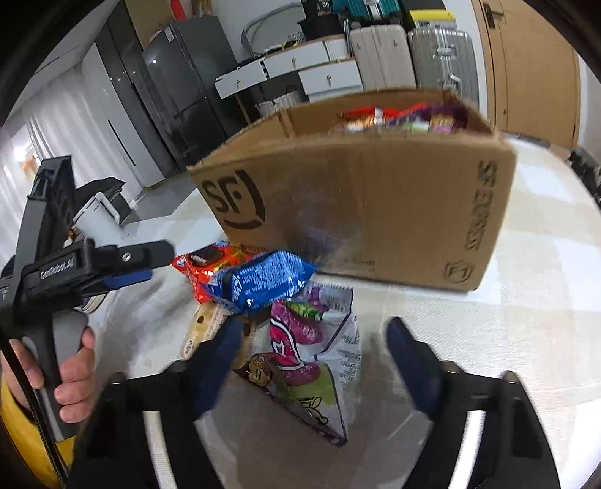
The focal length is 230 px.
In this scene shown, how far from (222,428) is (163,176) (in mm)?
3155

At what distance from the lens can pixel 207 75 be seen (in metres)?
1.389

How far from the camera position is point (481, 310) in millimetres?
128

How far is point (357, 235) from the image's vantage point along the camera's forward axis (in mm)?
144

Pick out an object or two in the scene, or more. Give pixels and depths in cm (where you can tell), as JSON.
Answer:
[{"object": "brown cardboard box", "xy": [359, 211], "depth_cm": 12.8}, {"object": "purple-and-white bag", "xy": [317, 363]}, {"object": "blue packet", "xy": [264, 283], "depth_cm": 14.5}]

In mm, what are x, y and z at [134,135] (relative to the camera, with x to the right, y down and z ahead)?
(-2063, -1380, 2116)

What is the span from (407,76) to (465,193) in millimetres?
1339

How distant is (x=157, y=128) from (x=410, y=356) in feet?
9.127

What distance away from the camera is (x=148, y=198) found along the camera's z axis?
2.520 meters

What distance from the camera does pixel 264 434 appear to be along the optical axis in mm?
120

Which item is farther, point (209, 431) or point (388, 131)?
point (209, 431)

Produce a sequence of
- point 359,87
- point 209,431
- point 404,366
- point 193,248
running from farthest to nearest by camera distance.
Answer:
point 359,87 → point 193,248 → point 209,431 → point 404,366

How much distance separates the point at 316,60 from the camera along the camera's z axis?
42.33 inches

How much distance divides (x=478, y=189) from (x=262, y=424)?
19.2cm

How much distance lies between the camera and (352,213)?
132 mm

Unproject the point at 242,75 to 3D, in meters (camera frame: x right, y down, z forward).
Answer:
(-0.408, -1.167, 1.260)

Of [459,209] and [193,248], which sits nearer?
[459,209]

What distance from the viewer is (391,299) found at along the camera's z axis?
6.33 inches
